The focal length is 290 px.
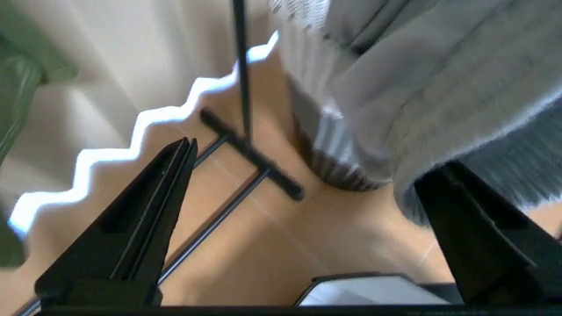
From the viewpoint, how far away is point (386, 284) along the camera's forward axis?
43.8cm

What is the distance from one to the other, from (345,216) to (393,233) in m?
0.13

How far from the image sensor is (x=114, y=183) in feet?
2.42

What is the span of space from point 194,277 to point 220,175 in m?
0.26

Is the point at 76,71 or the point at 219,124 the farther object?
the point at 219,124

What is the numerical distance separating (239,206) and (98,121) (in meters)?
0.38

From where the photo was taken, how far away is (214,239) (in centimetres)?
71.3

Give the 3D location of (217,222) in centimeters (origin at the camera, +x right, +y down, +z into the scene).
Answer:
(-15.6, 16.3, 72.6)

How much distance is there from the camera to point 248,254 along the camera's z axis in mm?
703

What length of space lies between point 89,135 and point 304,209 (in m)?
0.54

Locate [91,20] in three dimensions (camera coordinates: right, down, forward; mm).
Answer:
(-316, -232, 478)

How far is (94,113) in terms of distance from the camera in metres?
0.60

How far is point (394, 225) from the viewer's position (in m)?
0.76

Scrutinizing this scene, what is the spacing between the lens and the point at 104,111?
24.37 inches

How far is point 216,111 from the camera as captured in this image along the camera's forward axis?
2.772 feet

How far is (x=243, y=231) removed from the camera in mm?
727

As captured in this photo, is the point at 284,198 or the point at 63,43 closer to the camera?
the point at 63,43

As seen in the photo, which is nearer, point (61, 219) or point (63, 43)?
point (63, 43)

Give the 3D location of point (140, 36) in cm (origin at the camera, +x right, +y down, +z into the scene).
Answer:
(-27.3, -24.1, 56.3)

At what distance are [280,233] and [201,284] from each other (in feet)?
0.72

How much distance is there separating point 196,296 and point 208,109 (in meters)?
0.50
